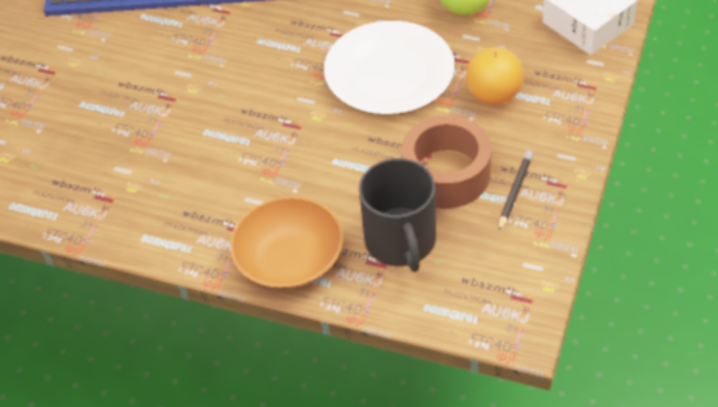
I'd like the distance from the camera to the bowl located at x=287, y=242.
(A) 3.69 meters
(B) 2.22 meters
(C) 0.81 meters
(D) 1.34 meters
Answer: (D) 1.34 meters
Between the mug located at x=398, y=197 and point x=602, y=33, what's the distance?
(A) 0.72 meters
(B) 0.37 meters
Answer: (B) 0.37 meters
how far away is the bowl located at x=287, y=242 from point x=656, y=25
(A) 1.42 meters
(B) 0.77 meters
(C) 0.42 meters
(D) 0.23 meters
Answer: (A) 1.42 meters
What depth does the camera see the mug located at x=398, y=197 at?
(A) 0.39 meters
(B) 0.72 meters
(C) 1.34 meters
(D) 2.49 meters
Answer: (C) 1.34 meters
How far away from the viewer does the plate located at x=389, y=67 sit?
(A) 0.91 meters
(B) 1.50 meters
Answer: (B) 1.50 meters
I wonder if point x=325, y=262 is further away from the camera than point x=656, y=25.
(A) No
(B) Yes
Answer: (A) No
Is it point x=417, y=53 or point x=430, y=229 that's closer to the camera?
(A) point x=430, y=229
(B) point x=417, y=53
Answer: (A) point x=430, y=229
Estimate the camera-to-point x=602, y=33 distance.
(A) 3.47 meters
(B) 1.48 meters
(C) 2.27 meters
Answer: (B) 1.48 meters
